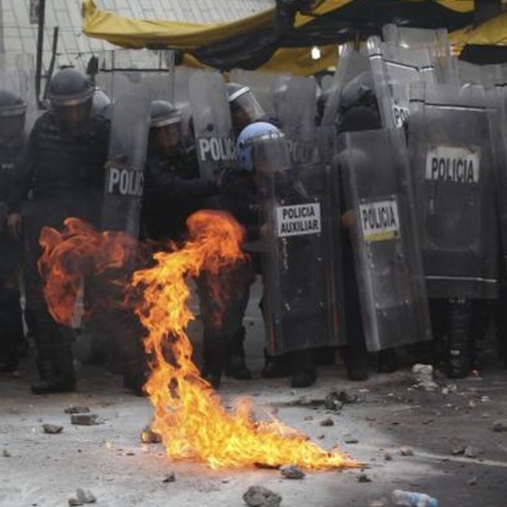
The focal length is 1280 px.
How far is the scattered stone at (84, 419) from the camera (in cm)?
718.0
